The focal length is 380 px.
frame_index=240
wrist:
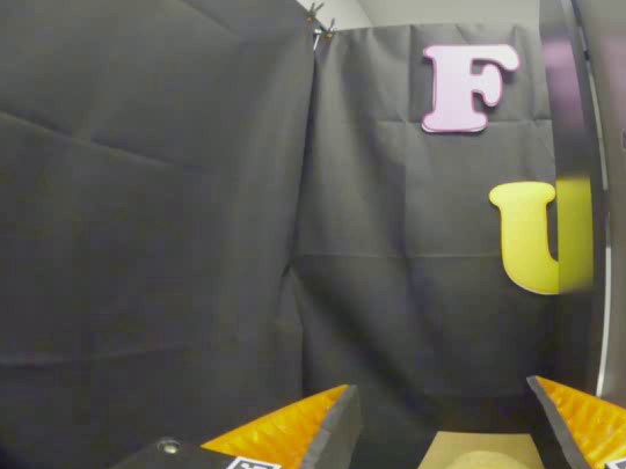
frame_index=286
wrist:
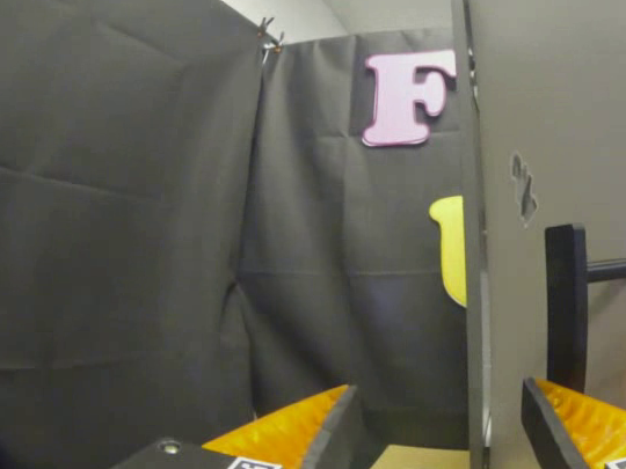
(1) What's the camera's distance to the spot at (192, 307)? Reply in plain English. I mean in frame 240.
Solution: Around 30.2 inches.
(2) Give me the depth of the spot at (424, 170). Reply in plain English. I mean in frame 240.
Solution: About 38.4 inches from the camera.
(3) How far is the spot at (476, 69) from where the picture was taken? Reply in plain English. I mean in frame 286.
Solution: Looks like 14.5 inches.
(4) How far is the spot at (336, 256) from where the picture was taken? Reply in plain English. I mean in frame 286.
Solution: About 39.1 inches.
